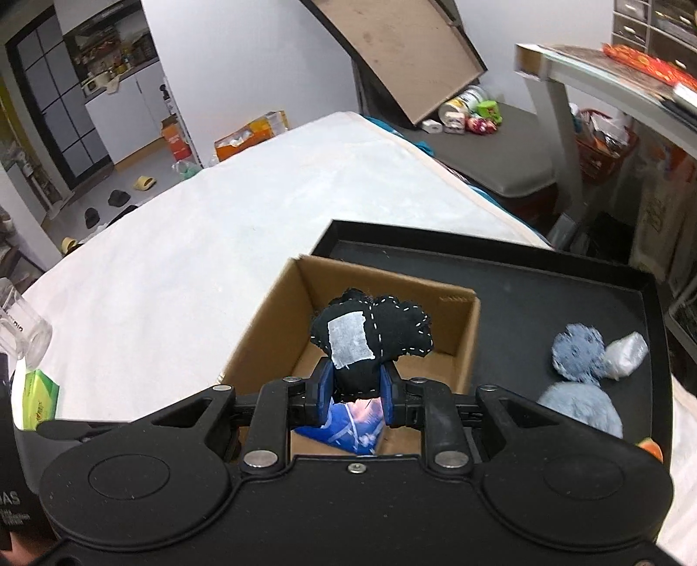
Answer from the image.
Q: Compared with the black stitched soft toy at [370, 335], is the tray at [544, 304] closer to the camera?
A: No
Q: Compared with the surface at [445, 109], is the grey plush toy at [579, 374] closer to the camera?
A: Yes
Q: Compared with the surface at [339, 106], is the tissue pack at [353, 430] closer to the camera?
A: Yes
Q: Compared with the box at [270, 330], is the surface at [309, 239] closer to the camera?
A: No
